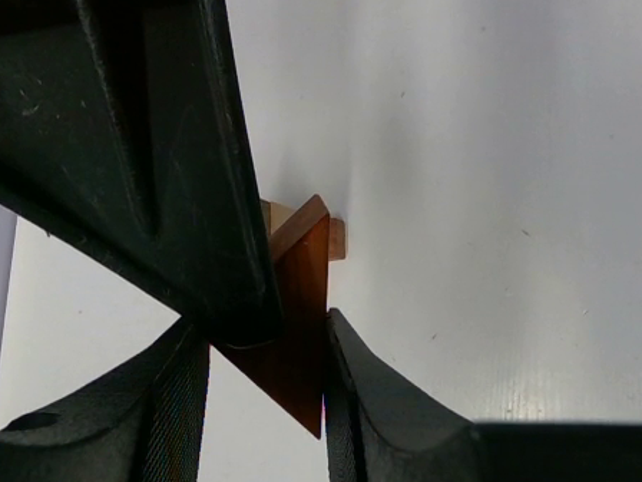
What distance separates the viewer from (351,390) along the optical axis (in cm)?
9.1

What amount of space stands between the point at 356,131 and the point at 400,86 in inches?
1.80

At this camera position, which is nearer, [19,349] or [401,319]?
[401,319]

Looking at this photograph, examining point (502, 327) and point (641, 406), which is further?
point (502, 327)

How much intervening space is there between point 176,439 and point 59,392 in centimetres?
54.7

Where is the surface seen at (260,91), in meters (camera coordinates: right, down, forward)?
(-0.054, -0.131, 0.492)

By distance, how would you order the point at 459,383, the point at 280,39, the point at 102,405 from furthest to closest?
the point at 280,39, the point at 459,383, the point at 102,405

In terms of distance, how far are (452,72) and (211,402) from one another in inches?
12.62

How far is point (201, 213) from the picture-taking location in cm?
11.5

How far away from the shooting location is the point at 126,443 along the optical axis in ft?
0.237

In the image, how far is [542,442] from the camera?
3.4 centimetres

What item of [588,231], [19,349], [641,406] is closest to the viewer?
[641,406]

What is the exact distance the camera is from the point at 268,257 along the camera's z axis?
0.121m

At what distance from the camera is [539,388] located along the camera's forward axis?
13.35 inches

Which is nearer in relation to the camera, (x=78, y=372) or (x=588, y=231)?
(x=588, y=231)

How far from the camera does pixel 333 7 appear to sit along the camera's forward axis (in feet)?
1.524

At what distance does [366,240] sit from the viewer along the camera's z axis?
1.361 feet

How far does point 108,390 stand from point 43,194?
45 mm

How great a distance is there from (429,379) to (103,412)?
1.050ft

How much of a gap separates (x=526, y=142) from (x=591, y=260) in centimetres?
8.5

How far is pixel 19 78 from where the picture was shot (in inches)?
4.03

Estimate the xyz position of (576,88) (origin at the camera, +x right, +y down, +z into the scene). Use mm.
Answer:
(158, -94, 356)

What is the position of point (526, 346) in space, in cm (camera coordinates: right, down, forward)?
(12.5, 6.4, 34.7)
